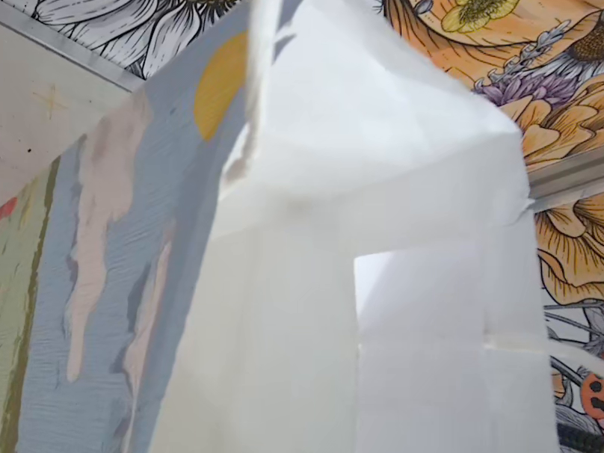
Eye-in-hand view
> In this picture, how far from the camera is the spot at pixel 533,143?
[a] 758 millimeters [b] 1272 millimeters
[a]
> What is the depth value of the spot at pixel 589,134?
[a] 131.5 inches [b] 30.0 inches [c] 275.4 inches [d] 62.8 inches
[b]
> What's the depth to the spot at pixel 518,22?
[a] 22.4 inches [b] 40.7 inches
[a]
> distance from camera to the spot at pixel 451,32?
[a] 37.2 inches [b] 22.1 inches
[b]
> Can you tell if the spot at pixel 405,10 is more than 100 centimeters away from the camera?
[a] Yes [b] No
[b]
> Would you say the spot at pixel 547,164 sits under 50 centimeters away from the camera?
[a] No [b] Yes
[a]
